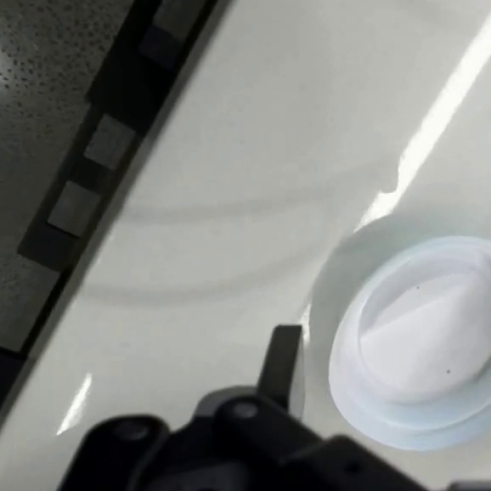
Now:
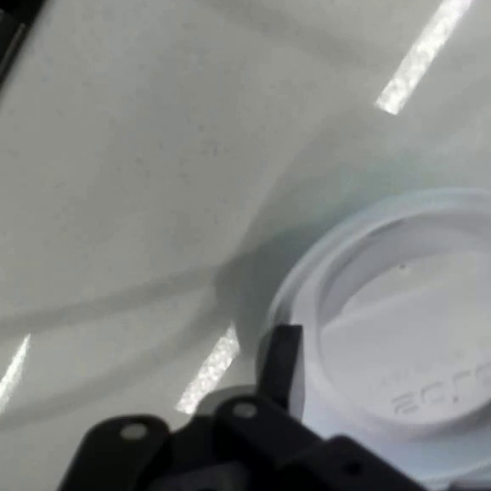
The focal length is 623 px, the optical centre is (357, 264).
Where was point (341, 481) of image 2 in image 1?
on the gripper
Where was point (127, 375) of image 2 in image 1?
[204, 367]
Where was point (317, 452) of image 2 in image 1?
on the gripper
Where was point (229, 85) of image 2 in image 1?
[269, 175]
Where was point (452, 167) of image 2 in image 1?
[422, 220]
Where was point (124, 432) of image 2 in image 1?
on the gripper
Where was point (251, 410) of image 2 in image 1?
on the gripper
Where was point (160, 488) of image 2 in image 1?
on the gripper
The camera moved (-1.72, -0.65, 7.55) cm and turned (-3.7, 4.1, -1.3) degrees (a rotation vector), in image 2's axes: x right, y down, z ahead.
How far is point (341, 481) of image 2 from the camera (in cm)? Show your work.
Same point in image 1: it moves with the camera, so can't triangulate
Estimated depth ≈ 8.8 cm
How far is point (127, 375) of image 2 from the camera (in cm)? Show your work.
Same point in image 1: (204, 367)
Lens distortion: small
With the camera's turn undone = (204, 367) rotated by (3.7, -4.1, 1.3) degrees = (155, 324)
Disparity in y = 324 - 375 = -51 px
Pixels from centre = 324 - 264 = 60 px
Depth = (focal length * move down - pixels from centre * move ahead) / disparity = (623 * (-0.65) - 60 * 7.55) / (-51) = (-404.95 - 453) / (-51) = -857.95 / (-51) = 16.8 cm
